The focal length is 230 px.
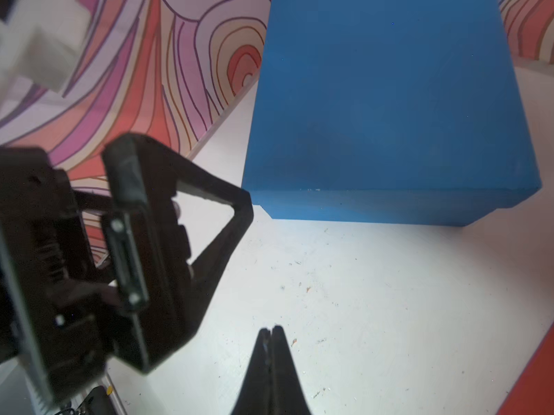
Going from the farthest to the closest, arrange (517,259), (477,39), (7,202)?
(517,259) → (477,39) → (7,202)

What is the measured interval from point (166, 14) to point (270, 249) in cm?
37.6

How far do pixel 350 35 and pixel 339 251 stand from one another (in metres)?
0.255

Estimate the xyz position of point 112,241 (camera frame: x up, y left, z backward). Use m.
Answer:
(-0.011, 0.056, -0.079)

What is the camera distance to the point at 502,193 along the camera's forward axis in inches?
7.70

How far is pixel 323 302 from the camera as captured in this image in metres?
0.305

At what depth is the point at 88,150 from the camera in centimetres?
38.1

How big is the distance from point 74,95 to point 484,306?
58.6 cm

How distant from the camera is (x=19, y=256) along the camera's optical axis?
0.218 feet

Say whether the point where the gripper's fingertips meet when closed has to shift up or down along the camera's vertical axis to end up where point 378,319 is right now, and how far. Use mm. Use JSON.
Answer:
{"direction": "down", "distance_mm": 76}

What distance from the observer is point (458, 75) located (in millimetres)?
228

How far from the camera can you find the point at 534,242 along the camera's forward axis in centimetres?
26.7

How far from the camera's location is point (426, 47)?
0.248m

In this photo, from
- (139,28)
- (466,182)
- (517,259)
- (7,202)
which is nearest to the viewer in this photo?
(7,202)

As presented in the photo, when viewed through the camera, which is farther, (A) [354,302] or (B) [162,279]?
(A) [354,302]

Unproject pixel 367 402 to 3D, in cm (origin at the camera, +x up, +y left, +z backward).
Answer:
(-20.3, -10.0, -26.0)

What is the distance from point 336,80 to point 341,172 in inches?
4.38

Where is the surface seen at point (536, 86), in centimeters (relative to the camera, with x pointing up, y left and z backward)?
(15.7, -35.9, -32.7)

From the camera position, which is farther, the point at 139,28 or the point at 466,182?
the point at 139,28

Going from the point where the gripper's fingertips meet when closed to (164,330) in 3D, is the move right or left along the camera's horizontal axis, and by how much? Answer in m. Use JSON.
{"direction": "left", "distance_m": 0.041}

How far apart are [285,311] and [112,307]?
0.262 metres

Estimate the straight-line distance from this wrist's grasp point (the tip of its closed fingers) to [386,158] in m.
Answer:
0.191

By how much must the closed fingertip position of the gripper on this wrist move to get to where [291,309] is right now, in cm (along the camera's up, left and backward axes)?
(-7.7, -1.9, -21.8)

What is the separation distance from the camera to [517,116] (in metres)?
0.201

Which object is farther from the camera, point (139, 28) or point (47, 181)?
point (139, 28)

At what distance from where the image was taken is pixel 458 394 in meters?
0.243

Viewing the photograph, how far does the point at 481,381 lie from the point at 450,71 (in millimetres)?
295
